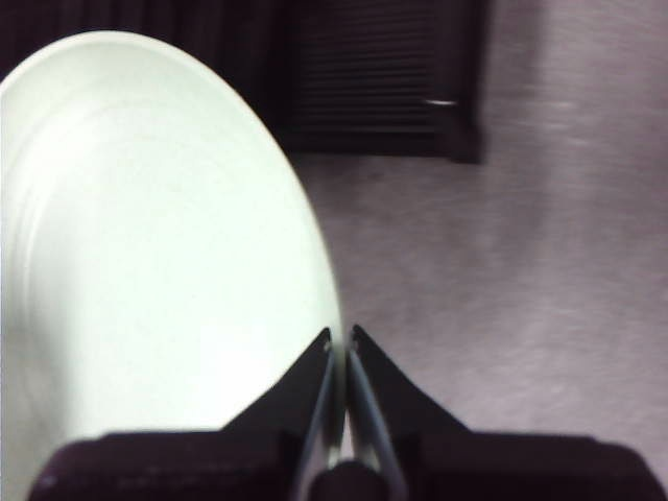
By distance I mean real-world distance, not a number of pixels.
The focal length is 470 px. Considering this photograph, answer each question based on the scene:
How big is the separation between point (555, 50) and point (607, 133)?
0.048 metres

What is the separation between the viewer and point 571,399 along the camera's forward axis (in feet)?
0.716

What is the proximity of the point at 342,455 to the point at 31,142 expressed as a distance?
0.195 metres

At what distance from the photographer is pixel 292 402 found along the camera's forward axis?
89 mm

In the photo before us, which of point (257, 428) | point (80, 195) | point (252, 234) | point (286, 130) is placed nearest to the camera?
point (257, 428)

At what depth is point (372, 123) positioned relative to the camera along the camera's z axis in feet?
0.838

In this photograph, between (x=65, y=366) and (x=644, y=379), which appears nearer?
(x=65, y=366)

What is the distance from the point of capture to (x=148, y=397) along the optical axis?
0.558 feet

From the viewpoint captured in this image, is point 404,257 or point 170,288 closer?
point 170,288

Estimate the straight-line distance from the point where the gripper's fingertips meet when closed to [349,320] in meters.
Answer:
0.134

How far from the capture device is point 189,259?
16.0 cm

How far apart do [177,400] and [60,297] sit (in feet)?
0.214

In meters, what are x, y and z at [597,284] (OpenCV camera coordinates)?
(0.117, 0.016, 0.217)

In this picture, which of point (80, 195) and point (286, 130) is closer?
point (80, 195)

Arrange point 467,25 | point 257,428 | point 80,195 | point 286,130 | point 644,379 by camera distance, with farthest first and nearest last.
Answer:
point 286,130, point 467,25, point 644,379, point 80,195, point 257,428

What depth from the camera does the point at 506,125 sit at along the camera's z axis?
23.8cm

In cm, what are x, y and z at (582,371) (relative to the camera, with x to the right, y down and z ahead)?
(11.1, 5.6, 21.7)

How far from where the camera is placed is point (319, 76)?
10.91 inches

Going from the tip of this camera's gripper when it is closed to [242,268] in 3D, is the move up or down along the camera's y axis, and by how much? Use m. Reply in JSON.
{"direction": "up", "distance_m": 0.020}

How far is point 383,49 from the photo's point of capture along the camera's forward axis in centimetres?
26.2

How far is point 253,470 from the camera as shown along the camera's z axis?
0.174 ft

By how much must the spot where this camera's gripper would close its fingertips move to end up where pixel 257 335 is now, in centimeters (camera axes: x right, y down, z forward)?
(-2.7, 0.2, 1.8)

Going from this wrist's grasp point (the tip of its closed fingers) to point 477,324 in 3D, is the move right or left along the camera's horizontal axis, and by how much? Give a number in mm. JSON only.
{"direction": "right", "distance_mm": 68}

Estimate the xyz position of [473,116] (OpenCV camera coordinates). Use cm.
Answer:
(6.7, -6.8, 24.2)

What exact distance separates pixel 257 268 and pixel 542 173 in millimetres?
154

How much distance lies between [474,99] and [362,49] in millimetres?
71

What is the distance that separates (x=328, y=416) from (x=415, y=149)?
0.174 m
